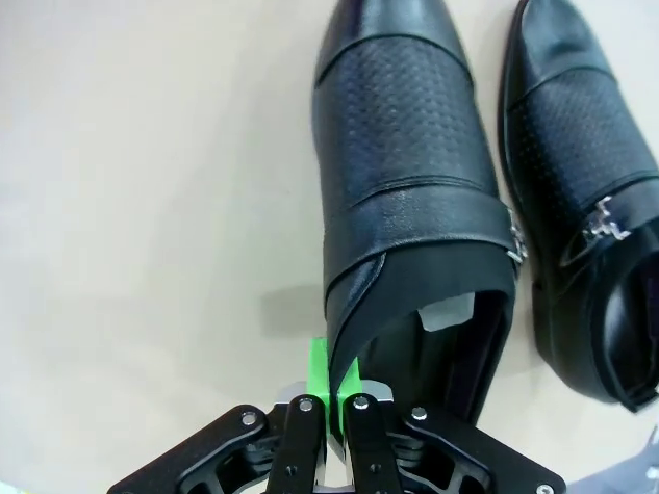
**Question:** the camera and point (47, 234) less than 47 cm apart?
**Answer:** Yes.

**Question:** Which is at less depth: the glossy perforated-leather shoe at (401, 154) or point (220, 407)?
**Answer:** The glossy perforated-leather shoe at (401, 154).

**Question:** What depth does the camera see point (621, 356) at?
**Answer:** 18.7 cm.

